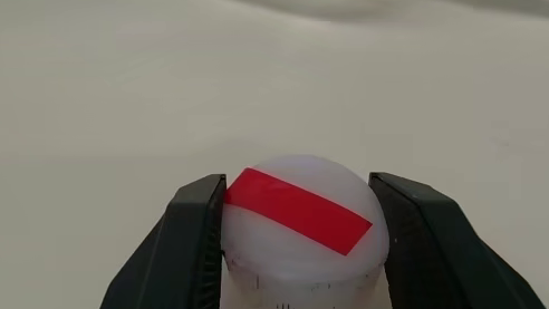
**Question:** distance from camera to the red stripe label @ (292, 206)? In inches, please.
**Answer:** Approx. 3.2 in.

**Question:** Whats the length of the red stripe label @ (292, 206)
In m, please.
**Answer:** Approx. 0.027 m.

